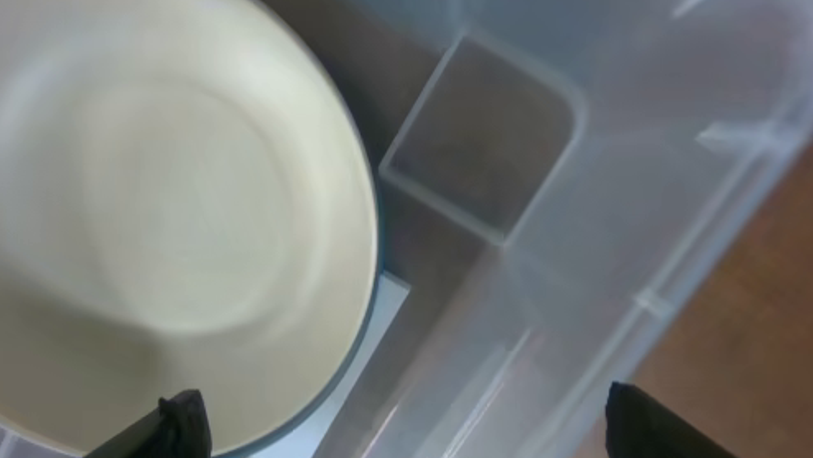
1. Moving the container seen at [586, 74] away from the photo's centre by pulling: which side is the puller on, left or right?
Right
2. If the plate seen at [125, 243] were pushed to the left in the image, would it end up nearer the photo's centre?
No
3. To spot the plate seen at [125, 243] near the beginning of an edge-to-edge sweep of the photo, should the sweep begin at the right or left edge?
Left
